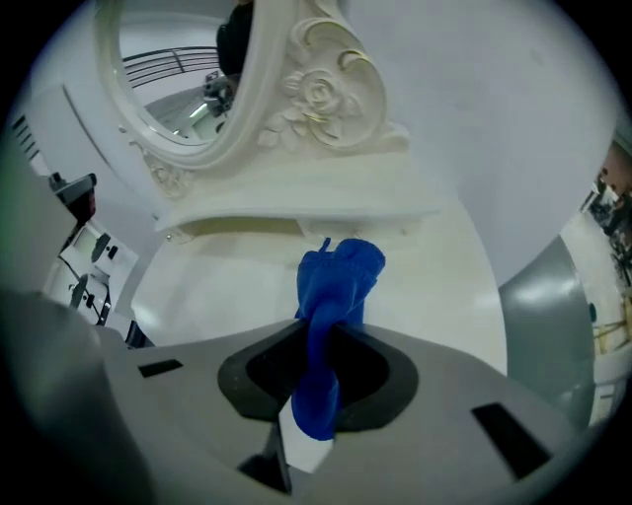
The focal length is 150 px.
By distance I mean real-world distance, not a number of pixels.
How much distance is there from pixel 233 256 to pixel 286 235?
131mm

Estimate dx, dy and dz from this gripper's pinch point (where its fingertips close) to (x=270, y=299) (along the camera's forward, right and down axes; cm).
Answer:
(11.9, -7.0, 2.7)

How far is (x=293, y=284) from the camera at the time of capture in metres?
0.23

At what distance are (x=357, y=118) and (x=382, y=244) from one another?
18.2cm

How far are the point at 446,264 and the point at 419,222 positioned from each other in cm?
7.9

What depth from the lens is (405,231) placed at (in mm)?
178

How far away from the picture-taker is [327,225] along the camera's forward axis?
0.20 meters

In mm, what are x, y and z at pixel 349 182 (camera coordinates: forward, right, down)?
(180, 39, -86)

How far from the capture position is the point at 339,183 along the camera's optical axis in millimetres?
183

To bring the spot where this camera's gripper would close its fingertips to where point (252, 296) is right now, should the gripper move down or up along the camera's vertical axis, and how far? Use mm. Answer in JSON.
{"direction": "down", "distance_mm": 27}

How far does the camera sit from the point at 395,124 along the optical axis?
0.529ft

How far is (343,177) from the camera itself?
0.19 m

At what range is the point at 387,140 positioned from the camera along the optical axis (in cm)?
18.1

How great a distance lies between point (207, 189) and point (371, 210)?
42.0cm

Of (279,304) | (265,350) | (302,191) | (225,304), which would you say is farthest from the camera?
(225,304)

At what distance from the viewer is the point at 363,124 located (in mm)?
170

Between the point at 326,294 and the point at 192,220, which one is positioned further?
the point at 192,220

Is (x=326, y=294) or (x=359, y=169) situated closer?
(x=326, y=294)

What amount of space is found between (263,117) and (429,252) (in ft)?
1.09

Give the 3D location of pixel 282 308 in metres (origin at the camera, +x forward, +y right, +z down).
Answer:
(0.212, -0.053, 0.088)

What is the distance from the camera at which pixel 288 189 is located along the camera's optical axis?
203 mm

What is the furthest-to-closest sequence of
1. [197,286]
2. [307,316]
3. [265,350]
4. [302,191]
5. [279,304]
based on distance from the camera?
1. [197,286]
2. [279,304]
3. [302,191]
4. [307,316]
5. [265,350]

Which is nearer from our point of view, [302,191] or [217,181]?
[302,191]

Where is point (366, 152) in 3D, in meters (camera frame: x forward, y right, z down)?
(0.207, 0.077, -0.156)

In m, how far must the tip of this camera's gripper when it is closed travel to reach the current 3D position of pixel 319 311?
0.02

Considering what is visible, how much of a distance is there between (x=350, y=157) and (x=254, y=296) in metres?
0.28

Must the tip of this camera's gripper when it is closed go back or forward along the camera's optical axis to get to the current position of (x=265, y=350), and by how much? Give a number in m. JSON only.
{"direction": "back", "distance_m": 0.045}
